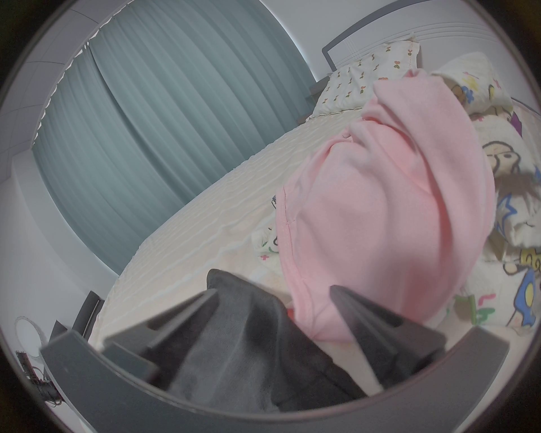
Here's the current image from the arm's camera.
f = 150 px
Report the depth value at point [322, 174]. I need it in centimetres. 10.1 centimetres.
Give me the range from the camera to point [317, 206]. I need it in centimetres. 8.9 centimetres, roughly.
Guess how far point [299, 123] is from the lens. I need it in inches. 47.9 inches or so.
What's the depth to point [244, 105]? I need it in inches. That's 40.1 inches.
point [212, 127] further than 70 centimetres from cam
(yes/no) Yes
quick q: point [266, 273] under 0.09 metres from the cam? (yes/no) No
